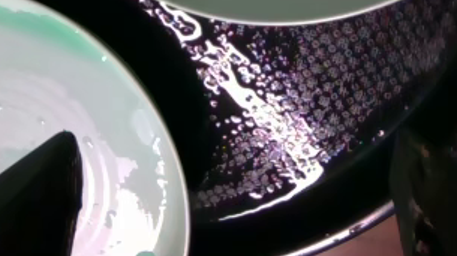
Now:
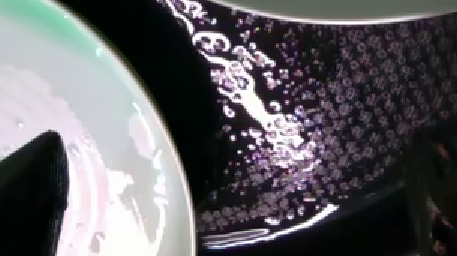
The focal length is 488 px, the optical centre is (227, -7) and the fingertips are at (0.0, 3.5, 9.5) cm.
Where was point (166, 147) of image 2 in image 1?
[163, 136]
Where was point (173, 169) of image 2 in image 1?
[169, 155]
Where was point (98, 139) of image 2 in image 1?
[106, 132]
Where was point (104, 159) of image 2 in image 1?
[112, 148]
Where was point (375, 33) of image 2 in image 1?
[325, 31]
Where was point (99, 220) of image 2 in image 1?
[111, 200]
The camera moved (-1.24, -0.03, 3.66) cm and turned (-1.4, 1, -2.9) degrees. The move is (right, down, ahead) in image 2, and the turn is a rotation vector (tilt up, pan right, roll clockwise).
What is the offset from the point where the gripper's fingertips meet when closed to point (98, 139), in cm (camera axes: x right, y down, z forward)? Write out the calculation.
Same point in image 1: (106, 132)
Lens distortion: small
Without the rotation = (106, 132) rotated by (1.4, -1, 2.9) degrees = (91, 113)
Parallax in y = 113 - 139 = -26 px
Pixels from centre = 113 - (-7) = 120 px
Depth = (focal length * move down - pixels from centre * move ahead) / parallax = (488 * (-0.03) - 120 * 3.66) / (-26) = (-14.64 - 439.2) / (-26) = -453.84 / (-26) = 17.5 cm
Right of the camera = (x - centre x) * depth / focal length = (98 - 227) * 17.5 / 488 = -4.6 cm
Down from the camera = (y - centre y) * depth / focal length = (139 - (-7)) * 17.5 / 488 = 5.2 cm
Offset = (right, down, depth) - fingertips = (-4.6, 5.2, 17.5) - (0.0, 3.5, 9.5) = (-4.6, 1.7, 8.0) cm
Would closing now pinch that exact spot? no
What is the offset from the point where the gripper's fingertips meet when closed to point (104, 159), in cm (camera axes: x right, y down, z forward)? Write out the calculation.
Same point in image 1: (112, 148)
Lens distortion: small
Without the rotation = (112, 148) rotated by (1.4, -1, 2.9) degrees = (96, 129)
Parallax in y = 129 - 159 = -30 px
Pixels from centre = 129 - (-7) = 136 px
Depth = (focal length * move down - pixels from centre * move ahead) / parallax = (488 * (-0.03) - 136 * 3.66) / (-30) = (-14.64 - 497.76) / (-30) = -512.4 / (-30) = 17.1 cm
Right of the camera = (x - centre x) * depth / focal length = (104 - 227) * 17.1 / 488 = -4.3 cm
Down from the camera = (y - centre y) * depth / focal length = (159 - (-7)) * 17.1 / 488 = 5.8 cm
Offset = (right, down, depth) - fingertips = (-4.3, 5.8, 17.1) - (0.0, 3.5, 9.5) = (-4.3, 2.3, 7.6) cm
Would closing now pinch that exact spot? no
